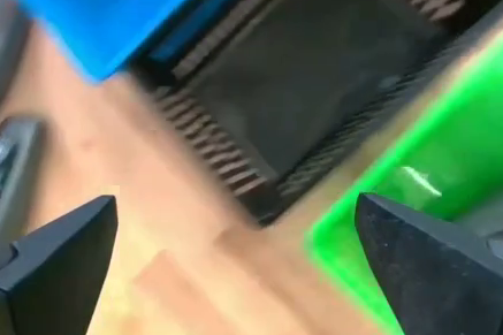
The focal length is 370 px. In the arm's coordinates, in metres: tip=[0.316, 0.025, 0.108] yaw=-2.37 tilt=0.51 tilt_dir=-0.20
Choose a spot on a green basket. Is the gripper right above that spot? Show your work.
Green basket: pixel (500, 128)
Spot straight below the gripper: (279, 201)
Offset right in the image: about 0.110 m
Offset up in the image: about 0.037 m
Image right, in the arm's axes = (cos(yaw), sin(yaw)) = (cos(-2.37), sin(-2.37)) = (-0.717, -0.697)
Image up, in the arm's axes = (-sin(yaw), cos(yaw)) = (0.697, -0.717)
Move = offset right * image right + offset up * image up = 0.110 * (-0.717, -0.697) + 0.037 * (0.697, -0.717) = (-0.053, -0.103) m
New position = tip + move = (0.316, 0.025) + (-0.053, -0.103) = (0.263, -0.078) m
Length of the move = sqrt((-0.053)^2 + (-0.103)^2) = 0.116 m
Lined up (within 0.02 m)? 0.116 >= 0.02, so no
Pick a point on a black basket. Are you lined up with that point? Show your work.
Black basket: pixel (322, 28)
Spot straight below the gripper: (279, 201)
Offset right in the image: about 0.021 m
Offset up in the image: about 0.100 m
Image right, in the arm's axes = (cos(yaw), sin(yaw)) = (cos(-2.37), sin(-2.37)) = (-0.717, -0.697)
Image up, in the arm's axes = (-sin(yaw), cos(yaw)) = (0.697, -0.717)
Move = offset right * image right + offset up * image up = 0.021 * (-0.717, -0.697) + 0.100 * (0.697, -0.717) = (0.055, -0.086) m
New position = tip + move = (0.316, 0.025) + (0.055, -0.086) = (0.371, -0.061) m
Length of the move = sqrt(0.055^2 + (-0.086)^2) = 0.102 m
Lined up (within 0.02 m)? 0.102 >= 0.02, so no
